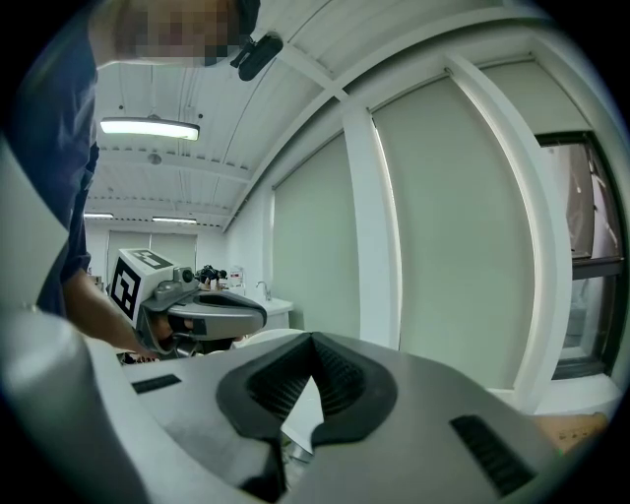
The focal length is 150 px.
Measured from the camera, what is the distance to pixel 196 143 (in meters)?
1.405

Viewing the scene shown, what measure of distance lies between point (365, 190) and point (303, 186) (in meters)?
0.979

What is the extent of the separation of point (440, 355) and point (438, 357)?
0.018 meters

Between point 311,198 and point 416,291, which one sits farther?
point 311,198

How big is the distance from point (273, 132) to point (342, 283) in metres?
1.952

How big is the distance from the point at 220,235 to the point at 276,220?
2687mm

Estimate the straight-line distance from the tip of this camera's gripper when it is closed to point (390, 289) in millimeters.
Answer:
798

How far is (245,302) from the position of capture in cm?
16.8

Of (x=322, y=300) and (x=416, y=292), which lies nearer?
(x=416, y=292)

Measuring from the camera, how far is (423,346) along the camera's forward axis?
712 millimetres

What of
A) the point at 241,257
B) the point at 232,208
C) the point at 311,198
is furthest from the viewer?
the point at 232,208

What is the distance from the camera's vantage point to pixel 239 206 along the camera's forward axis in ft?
10.446

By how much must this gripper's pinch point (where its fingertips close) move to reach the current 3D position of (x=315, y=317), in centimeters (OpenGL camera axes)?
(0.4, -56.0, -128.7)

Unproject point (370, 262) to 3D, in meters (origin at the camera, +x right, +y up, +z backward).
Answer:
(0.330, -0.046, -0.869)

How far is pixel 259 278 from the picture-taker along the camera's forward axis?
2.140 m

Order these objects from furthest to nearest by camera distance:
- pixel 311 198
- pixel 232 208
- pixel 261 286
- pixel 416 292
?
pixel 232 208, pixel 261 286, pixel 311 198, pixel 416 292

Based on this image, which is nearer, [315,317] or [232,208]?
[315,317]

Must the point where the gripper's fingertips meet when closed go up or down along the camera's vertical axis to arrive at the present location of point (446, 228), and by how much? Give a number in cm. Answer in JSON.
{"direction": "up", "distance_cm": 19.7}

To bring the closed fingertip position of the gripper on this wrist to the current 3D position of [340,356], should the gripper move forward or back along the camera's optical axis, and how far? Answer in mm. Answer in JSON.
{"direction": "back", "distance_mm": 30}

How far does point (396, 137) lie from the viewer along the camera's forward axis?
0.868 metres

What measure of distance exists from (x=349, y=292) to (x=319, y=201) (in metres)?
0.925

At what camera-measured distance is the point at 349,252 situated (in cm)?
114.9

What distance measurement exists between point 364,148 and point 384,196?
411 mm

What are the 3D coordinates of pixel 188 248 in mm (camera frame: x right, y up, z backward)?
(-3501, 169, -3391)

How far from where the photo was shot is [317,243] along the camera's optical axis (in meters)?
1.438

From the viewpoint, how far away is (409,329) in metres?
0.795

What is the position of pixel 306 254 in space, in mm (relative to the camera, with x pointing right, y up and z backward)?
(-95, 2, -1552)
